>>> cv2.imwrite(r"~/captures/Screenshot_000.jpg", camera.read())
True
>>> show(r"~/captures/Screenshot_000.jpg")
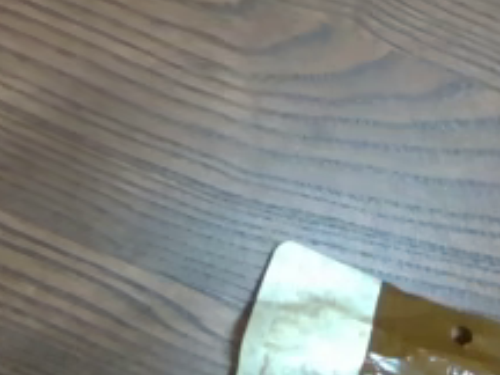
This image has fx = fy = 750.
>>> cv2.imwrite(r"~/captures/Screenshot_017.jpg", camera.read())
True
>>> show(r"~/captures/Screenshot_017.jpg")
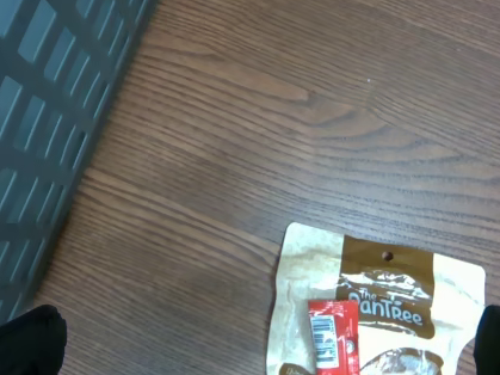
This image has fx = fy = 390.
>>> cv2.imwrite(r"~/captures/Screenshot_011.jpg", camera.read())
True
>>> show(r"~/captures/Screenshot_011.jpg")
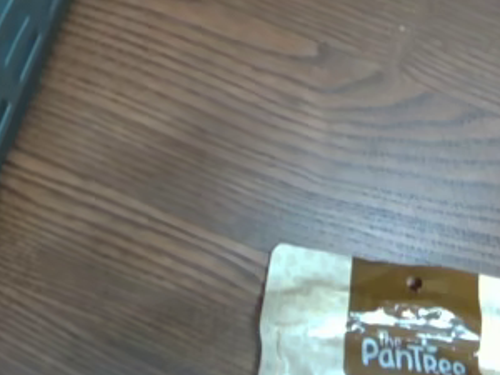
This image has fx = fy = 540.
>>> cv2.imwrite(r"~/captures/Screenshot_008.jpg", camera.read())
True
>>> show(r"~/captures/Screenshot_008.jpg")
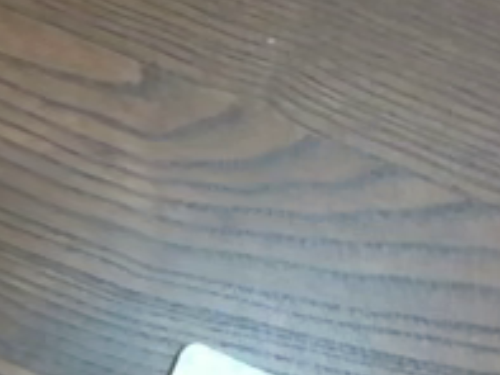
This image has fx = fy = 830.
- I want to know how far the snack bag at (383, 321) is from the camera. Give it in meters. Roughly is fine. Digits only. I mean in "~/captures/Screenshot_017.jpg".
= 0.26
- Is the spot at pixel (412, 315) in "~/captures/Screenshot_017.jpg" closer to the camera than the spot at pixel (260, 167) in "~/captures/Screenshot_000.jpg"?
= yes
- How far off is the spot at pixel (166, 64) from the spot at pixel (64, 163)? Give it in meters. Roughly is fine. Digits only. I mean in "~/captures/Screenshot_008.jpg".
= 0.05
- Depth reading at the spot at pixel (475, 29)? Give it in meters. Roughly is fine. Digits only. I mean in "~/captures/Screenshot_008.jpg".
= 0.36
